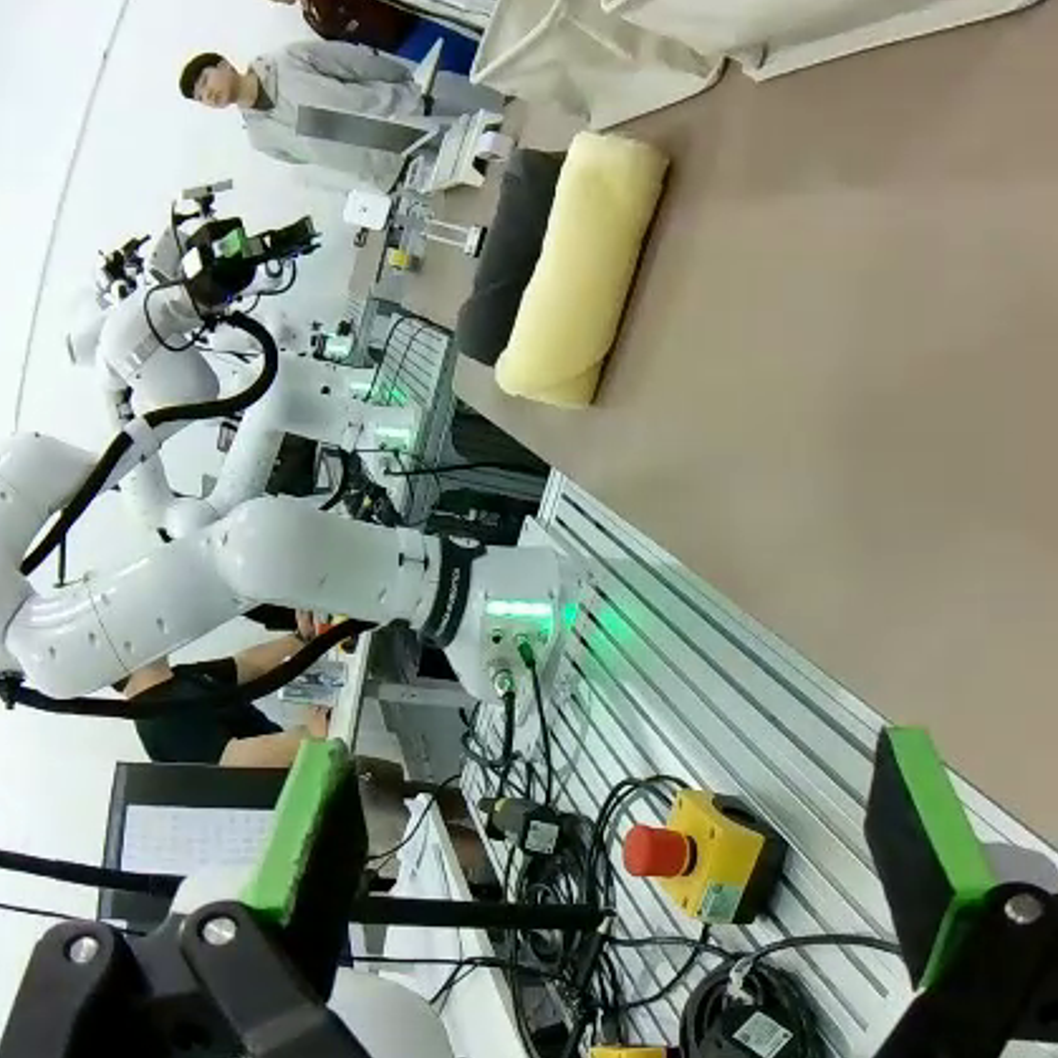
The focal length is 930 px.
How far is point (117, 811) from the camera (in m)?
1.136
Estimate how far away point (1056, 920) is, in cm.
8.9
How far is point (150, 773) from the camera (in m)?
1.214
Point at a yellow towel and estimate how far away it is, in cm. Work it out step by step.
Pixel: (607, 195)
Opposite edges: (539, 400), (626, 139)
Apparent size = sqrt((626 - 539)^2 + (400 - 139)^2) = 275 px
Real size: about 20.7 cm
Depth = focal length * real size / apparent size = 930 * 20.7 / 275 = 70.0 cm
